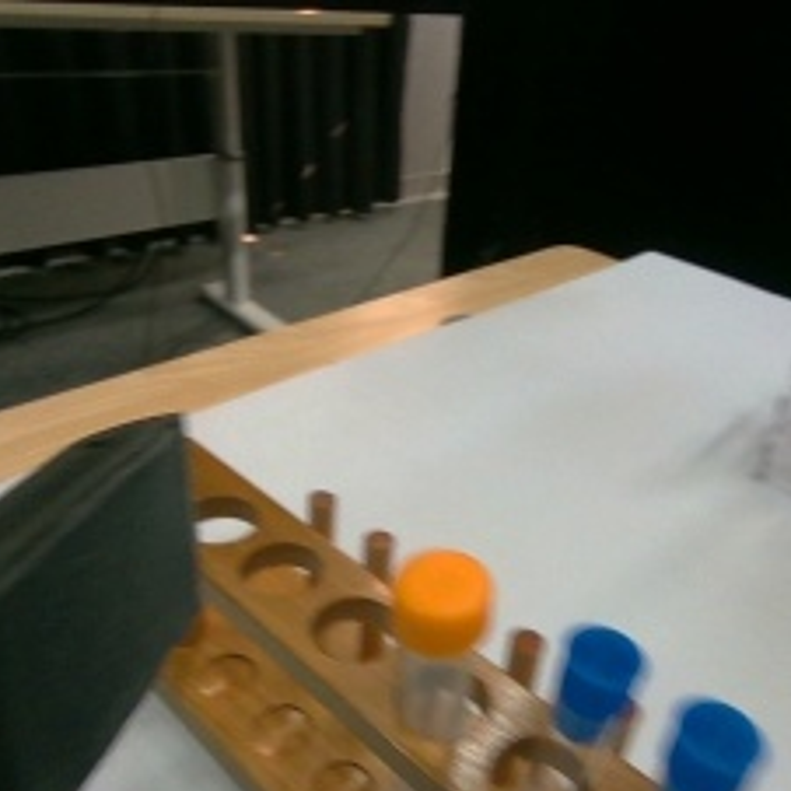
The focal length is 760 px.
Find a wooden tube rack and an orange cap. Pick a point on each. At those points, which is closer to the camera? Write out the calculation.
Wooden tube rack: at (309, 726), depth ~ 24.9 cm
Orange cap: at (442, 586), depth ~ 15.3 cm
Compare the depths: 15.3 < 24.9
Closer: orange cap
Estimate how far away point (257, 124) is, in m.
2.256
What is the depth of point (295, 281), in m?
2.159
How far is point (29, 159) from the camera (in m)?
1.759
